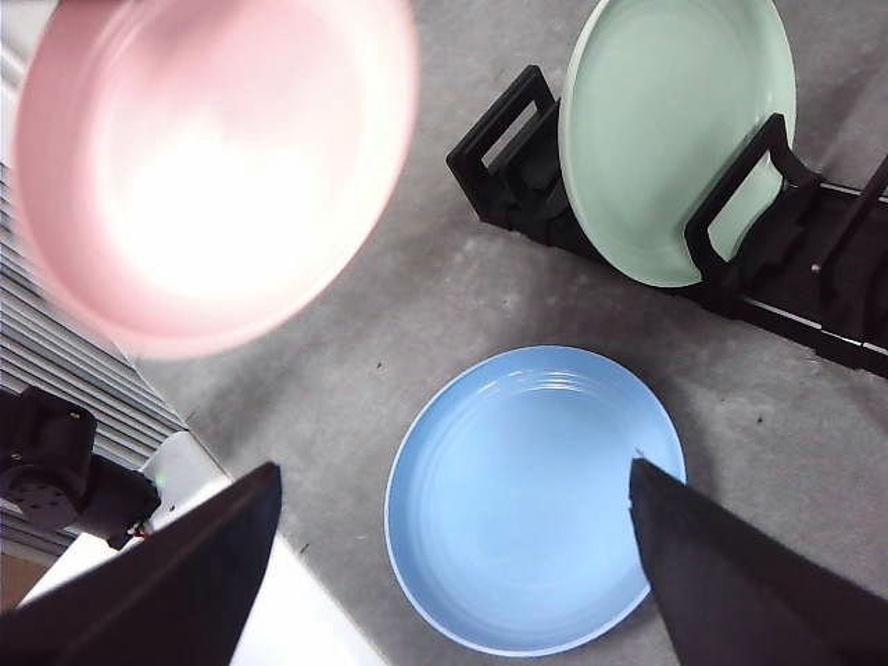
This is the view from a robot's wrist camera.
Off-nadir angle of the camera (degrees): 44 degrees
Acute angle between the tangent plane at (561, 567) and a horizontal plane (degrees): 2 degrees
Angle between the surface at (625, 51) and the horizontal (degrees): 78 degrees
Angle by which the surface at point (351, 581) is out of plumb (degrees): 90 degrees
